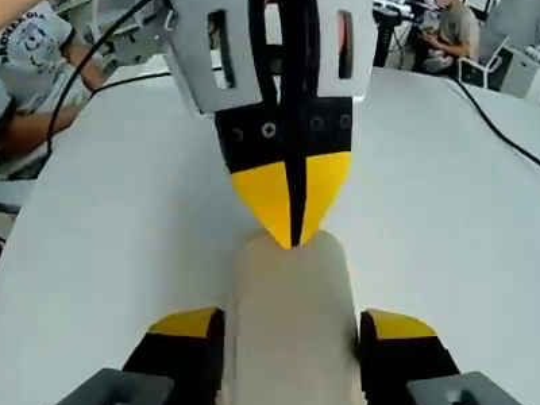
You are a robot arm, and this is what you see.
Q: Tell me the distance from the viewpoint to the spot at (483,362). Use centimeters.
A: Maybe 11.5cm.
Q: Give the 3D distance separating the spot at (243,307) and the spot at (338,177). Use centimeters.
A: Straight line: 6.6cm.
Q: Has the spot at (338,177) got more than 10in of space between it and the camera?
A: No
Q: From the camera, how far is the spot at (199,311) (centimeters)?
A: Estimated at 10.5cm.
